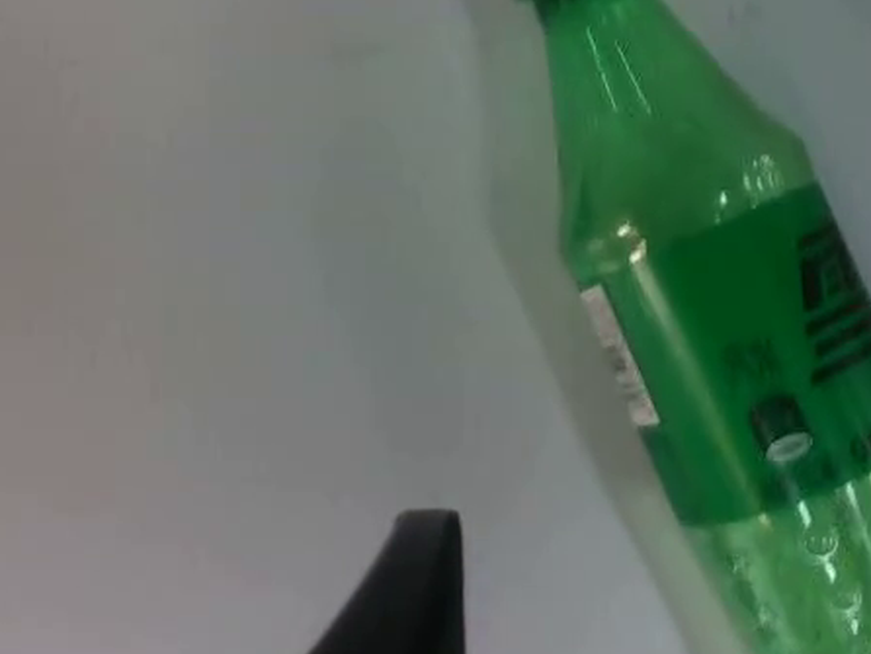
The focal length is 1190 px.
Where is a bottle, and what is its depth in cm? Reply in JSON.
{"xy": [774, 412], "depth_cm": 24.6}
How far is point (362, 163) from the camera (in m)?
0.30
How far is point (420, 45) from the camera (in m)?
0.30
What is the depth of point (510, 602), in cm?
29.1
